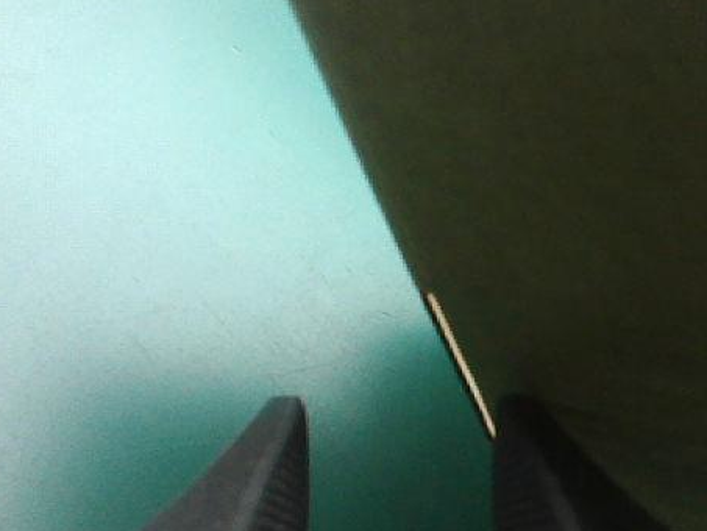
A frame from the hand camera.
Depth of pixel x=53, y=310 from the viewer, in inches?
15.6 inches from the camera.
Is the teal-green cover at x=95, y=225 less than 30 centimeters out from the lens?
no
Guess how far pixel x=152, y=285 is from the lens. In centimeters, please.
42.7 centimeters, roughly.
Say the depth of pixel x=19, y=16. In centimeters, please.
It's about 50.4 centimeters away.
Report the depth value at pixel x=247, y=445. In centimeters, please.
Roughly 9.9 centimeters.
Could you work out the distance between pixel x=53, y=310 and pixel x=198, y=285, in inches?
My estimate is 3.0 inches.
